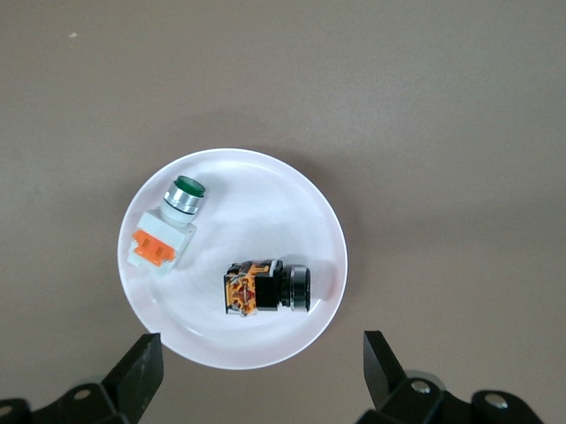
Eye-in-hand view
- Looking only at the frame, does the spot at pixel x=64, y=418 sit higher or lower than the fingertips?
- lower
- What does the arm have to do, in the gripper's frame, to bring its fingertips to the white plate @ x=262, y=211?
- left: 0.3 inches, up: 1.9 inches, forward: 4.9 inches
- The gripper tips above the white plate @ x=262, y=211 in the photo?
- no
